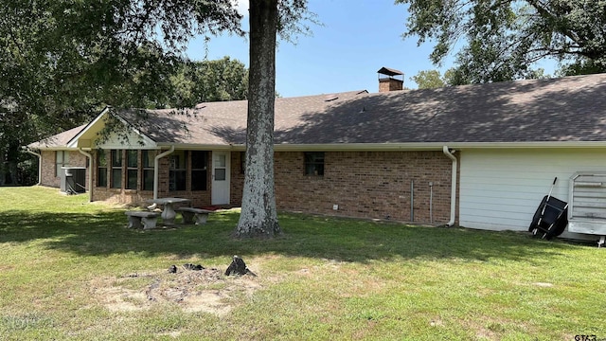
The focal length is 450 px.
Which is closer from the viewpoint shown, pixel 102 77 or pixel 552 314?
pixel 552 314

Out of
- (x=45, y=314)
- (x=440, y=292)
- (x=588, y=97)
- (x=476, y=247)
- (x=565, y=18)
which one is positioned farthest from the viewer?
(x=565, y=18)

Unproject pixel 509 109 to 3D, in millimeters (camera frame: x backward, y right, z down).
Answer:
(-12094, 5583, -1648)

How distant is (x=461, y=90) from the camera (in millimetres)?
14797

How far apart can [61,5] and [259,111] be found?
4.29m

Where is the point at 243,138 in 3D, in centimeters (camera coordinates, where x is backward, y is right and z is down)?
(-1611, -213, -114)

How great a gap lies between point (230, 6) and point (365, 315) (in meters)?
9.58

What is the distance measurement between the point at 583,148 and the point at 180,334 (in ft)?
30.4

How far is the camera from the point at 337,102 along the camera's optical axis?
1731 centimetres

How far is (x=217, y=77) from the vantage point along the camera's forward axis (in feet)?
111

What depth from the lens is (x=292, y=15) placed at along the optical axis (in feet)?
40.6

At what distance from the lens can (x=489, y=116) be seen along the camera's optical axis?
39.2 ft

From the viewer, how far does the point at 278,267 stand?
21.7 feet

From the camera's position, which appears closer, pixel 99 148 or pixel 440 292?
pixel 440 292

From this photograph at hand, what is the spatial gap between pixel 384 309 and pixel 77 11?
7.66 metres

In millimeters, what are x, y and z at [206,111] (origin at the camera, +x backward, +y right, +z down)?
(-20953, -4493, -2767)

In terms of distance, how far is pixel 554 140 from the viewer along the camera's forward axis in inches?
379

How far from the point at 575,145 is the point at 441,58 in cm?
832

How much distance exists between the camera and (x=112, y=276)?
19.9 feet

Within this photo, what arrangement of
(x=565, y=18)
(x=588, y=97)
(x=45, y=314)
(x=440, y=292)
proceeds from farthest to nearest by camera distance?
(x=565, y=18), (x=588, y=97), (x=440, y=292), (x=45, y=314)

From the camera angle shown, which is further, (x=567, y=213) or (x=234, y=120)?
(x=234, y=120)

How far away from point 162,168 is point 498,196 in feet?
32.6

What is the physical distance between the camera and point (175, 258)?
7273mm
